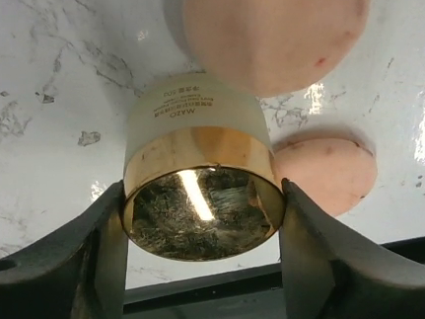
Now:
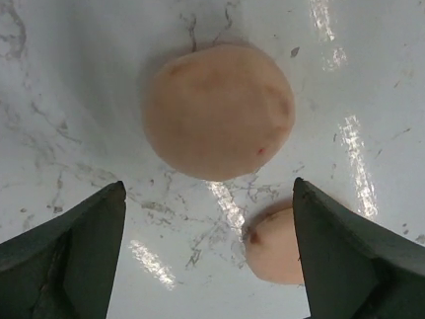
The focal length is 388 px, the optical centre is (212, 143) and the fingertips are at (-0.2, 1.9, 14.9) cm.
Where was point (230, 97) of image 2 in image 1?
out of view
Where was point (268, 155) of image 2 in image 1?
[326, 69]
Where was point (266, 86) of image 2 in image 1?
out of view
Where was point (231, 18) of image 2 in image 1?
out of view
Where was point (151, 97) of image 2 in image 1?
out of view
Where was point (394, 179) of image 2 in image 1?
out of view
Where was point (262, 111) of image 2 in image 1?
[334, 7]
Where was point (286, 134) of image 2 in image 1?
[351, 44]
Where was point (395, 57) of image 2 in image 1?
out of view
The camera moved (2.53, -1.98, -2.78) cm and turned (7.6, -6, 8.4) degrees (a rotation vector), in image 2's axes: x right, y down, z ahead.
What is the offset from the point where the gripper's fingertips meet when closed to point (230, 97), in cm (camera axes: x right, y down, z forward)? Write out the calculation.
Same point in image 1: out of view, so can't triangulate
Estimated depth ≈ 13.8 cm
Right of the camera = (x - centre x) · depth / focal length = (230 - 212) · 13.8 / 388 = 0.6 cm
Down from the camera = (y - centre y) · depth / focal length = (97 - 143) · 13.8 / 388 = -1.6 cm
From the fingertips = (right, down, depth) - fingertips = (0.6, -1.6, 13.8) - (-0.2, 1.9, 14.9) = (0.8, -3.5, -1.1) cm
Between the fingers? no
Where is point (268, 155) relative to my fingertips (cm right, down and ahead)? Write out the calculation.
Same point in image 1: (326, 69)
Lens distortion: small
Corrected for the turn = (326, 69) rotated by (-7.6, 6, -8.4) degrees = (360, 100)
Disparity in x = 360 - 268 = 92 px
Pixels from centre = 360 - 212 = 148 px
Depth = (focal length · move right - pixels from centre · move ahead) / disparity = (388 · 2.53 - 148 · (-2.78)) / 92 = (981.64 - (-411.44)) / 92 = 1393.08 / 92 = 15.1 cm
Right of the camera = (x - centre x) · depth / focal length = (268 - 212) · 15.1 / 388 = 2.2 cm
Down from the camera = (y - centre y) · depth / focal length = (155 - 143) · 15.1 / 388 = 0.5 cm
From the fingertips = (right, down, depth) - fingertips = (2.2, 0.5, 15.1) - (-0.2, 1.9, 14.9) = (2.4, -1.4, 0.2) cm
Between the fingers? maybe
